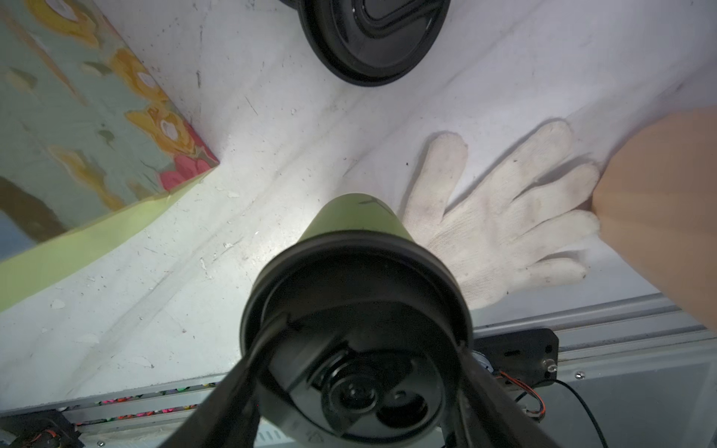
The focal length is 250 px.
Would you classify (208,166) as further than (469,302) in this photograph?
No

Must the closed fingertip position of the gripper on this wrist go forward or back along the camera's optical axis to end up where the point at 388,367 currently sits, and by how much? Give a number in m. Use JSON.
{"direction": "back", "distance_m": 0.019}

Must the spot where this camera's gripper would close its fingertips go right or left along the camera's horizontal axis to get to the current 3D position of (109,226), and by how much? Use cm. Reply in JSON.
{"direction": "left", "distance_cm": 12.0}

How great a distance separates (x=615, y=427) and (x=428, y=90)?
425 millimetres

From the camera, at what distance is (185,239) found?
226 millimetres

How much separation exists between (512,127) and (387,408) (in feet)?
0.619

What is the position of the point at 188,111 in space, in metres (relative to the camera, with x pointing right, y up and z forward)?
(-0.123, 0.073, 0.187)

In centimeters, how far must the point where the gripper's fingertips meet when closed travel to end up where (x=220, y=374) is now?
27.2

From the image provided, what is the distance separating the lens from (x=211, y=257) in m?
0.232

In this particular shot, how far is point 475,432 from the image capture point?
0.248ft

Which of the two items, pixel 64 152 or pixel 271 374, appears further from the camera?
pixel 64 152

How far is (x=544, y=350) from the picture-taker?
25.0 cm

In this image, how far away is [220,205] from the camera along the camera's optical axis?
0.213 meters

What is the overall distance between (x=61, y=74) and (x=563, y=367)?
0.447 m

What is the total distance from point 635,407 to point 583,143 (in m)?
0.310

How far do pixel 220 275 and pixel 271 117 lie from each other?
0.147 metres

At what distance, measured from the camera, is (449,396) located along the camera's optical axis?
80 mm

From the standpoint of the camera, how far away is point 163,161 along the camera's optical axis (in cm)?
15.5

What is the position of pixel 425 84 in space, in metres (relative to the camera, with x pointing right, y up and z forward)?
(0.050, 0.087, 0.176)

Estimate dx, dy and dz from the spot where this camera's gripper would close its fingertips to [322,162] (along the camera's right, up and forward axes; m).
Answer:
(-0.024, 0.091, 0.103)

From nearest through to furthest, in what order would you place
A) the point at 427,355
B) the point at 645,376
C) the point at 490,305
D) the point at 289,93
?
the point at 427,355 < the point at 289,93 < the point at 490,305 < the point at 645,376

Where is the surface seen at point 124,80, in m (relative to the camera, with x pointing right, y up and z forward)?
(-0.144, 0.080, 0.158)

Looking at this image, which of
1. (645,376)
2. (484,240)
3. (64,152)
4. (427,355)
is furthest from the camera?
(645,376)

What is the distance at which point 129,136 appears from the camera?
0.466ft

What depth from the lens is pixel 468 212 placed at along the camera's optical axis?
19.9cm

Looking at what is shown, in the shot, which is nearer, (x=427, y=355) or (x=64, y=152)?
(x=427, y=355)

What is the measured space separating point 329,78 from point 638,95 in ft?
0.708
